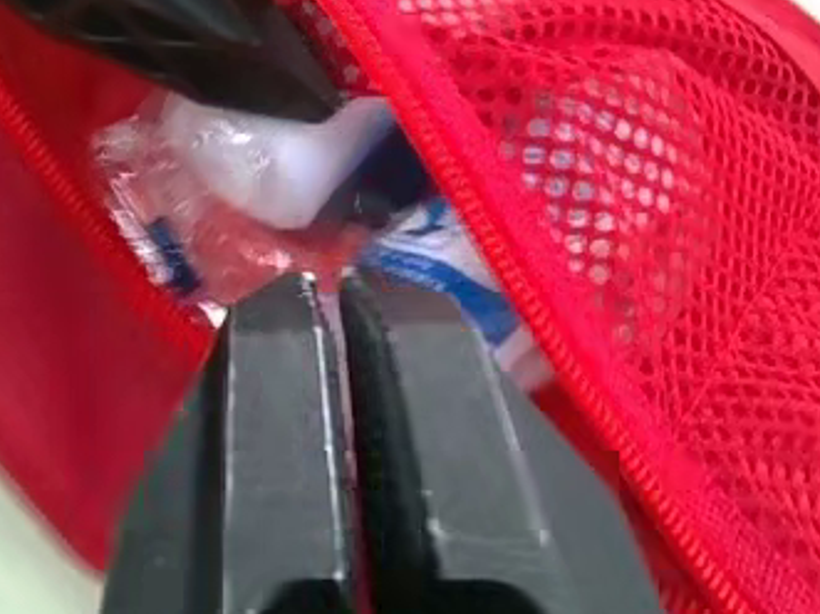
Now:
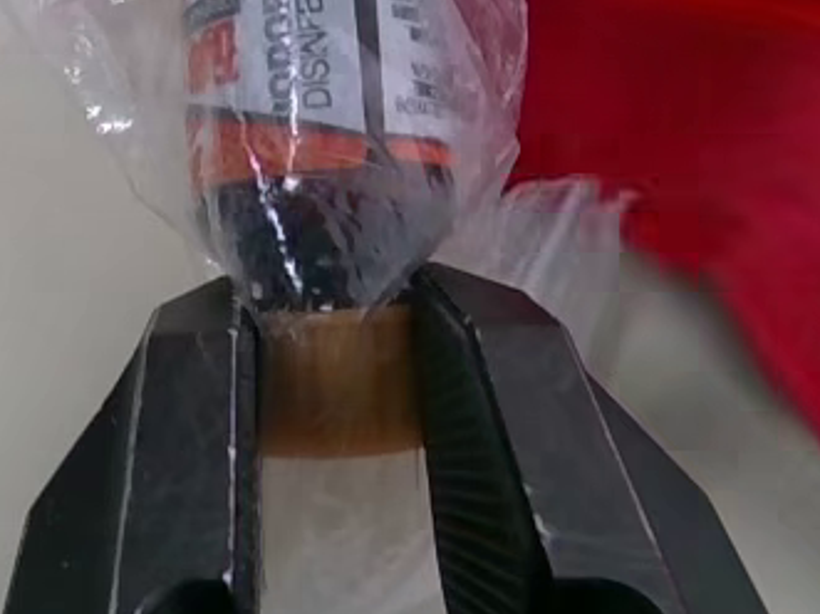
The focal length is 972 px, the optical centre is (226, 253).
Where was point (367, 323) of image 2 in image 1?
moved
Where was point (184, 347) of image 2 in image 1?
on the gripper
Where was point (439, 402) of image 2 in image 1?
on the gripper
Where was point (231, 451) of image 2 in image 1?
on the gripper
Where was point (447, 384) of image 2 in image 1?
on the gripper
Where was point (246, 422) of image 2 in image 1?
on the gripper
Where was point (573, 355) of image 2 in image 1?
on the gripper
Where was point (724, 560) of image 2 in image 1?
on the gripper
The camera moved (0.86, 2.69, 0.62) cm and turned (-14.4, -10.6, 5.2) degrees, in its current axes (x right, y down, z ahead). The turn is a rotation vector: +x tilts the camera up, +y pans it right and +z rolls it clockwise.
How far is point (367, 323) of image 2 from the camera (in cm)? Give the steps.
In image 1: it moved, so can't triangulate
Depth ≈ 8.9 cm
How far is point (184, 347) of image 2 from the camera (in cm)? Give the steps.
In image 1: it moves with the camera, so can't triangulate
Depth ≈ 8.0 cm
